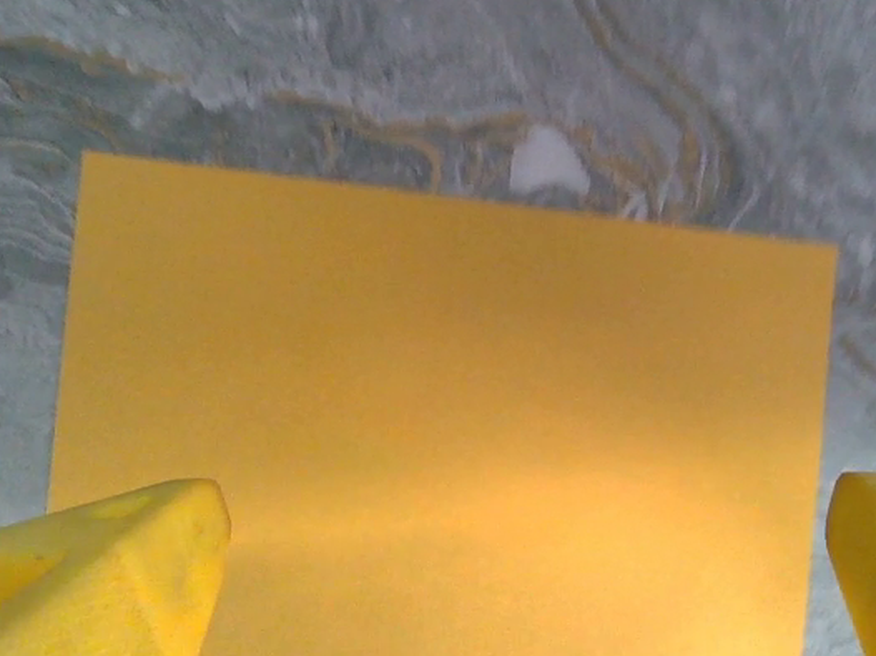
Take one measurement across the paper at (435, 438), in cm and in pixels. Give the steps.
Real size ~ 19.7 cm
Edges: (60, 400), (816, 478)
Size in the image = sqrt((816 - 60)**2 + (478 - 400)**2) = 760 px
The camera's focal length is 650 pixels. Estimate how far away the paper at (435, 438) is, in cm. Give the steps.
Depth = focal length * real size / size in the image = 650 * 19.7 / 760 = 16.8 cm
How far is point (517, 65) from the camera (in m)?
0.164
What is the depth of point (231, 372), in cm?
14.6
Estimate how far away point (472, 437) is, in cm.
16.2
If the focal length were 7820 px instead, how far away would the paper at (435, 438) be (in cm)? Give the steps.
Depth = focal length * real size / size in the image = 7820 * 19.7 / 760 = 202.7 cm
